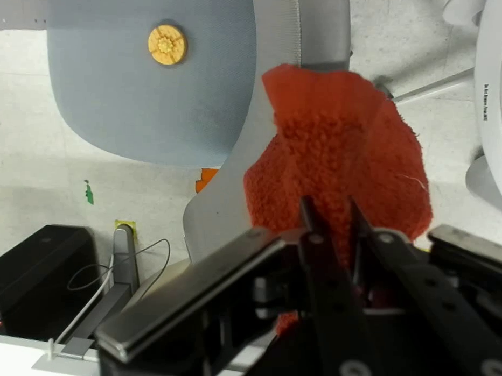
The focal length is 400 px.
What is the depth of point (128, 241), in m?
1.45
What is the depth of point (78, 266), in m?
1.41
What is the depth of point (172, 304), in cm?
9.5
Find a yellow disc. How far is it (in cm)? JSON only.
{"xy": [166, 37], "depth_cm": 73.4}
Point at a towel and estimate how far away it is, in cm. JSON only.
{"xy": [341, 154], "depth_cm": 16.3}
